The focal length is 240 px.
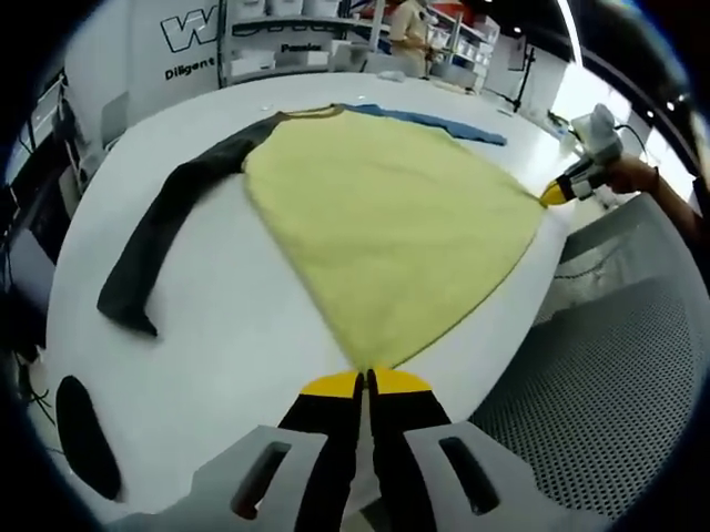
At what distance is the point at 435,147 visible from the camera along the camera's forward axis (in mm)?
327

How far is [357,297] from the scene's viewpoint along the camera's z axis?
15.4cm

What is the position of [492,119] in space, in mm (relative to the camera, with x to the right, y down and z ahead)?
(514, -577, 684)

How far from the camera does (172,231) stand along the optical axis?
171 mm

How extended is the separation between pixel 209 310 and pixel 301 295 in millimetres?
67

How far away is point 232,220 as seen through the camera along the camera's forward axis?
18.8 cm

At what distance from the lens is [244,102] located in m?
0.451

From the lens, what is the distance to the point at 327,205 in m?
0.205

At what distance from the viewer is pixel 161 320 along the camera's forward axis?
12.1 centimetres

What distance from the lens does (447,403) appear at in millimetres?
116

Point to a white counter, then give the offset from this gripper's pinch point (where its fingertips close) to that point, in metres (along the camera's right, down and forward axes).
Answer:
[212, 333], offset (-0.093, -0.007, 0.001)

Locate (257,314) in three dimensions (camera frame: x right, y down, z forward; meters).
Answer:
(-0.066, 0.031, 0.139)

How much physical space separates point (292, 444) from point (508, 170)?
0.475 metres

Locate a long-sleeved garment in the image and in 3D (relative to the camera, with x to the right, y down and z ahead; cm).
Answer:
(388, 221), at (2.4, -3.9, 20.2)

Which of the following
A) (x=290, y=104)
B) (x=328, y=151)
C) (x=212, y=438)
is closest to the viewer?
(x=212, y=438)

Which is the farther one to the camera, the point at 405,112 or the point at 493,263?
the point at 405,112

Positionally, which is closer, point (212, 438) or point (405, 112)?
point (212, 438)

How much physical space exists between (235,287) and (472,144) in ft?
1.559

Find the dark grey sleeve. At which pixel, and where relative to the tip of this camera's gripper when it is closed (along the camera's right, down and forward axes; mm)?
(166, 234), offset (-181, -81, 41)

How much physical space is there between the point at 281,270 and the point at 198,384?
0.099 meters

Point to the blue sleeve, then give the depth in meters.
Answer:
[447, 125], 0.436 meters
